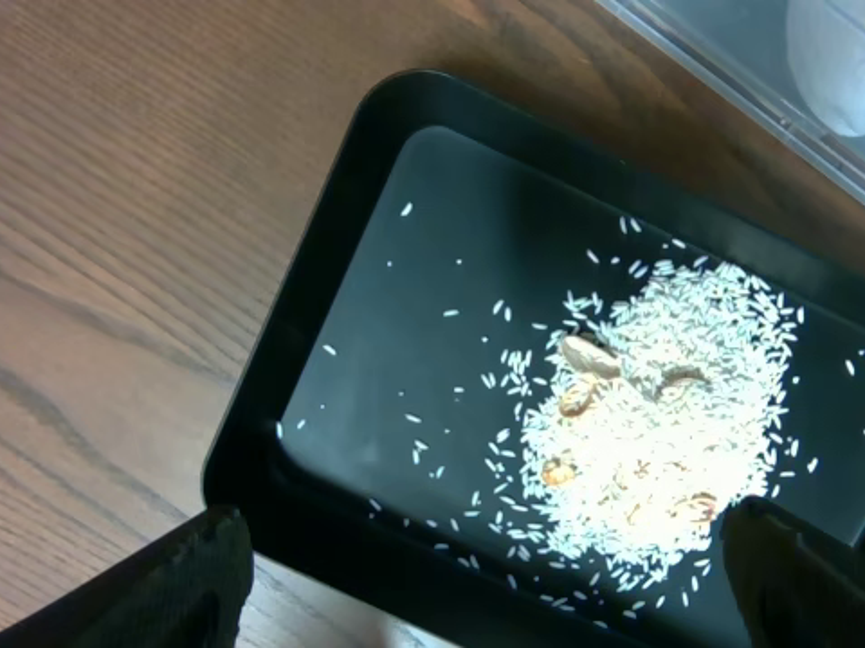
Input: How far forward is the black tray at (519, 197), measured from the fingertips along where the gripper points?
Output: 0.168 m from the fingertips.
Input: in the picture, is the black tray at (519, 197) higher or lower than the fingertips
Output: In the picture, the black tray at (519, 197) appears higher than the fingertips.
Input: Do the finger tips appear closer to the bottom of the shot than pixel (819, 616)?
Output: No.
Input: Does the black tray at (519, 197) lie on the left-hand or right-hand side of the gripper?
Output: I'd say right.
